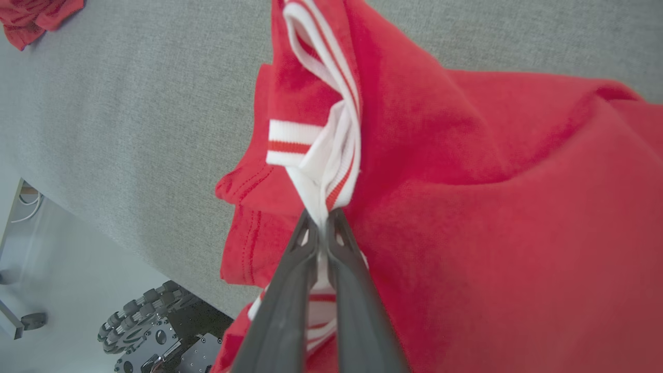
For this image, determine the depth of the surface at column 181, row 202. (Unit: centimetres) Approx. 18.4 cm
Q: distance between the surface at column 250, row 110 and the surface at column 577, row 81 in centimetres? Approx. 17.0 cm
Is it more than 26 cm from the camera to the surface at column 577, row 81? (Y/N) N
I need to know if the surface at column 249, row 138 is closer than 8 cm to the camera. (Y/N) N
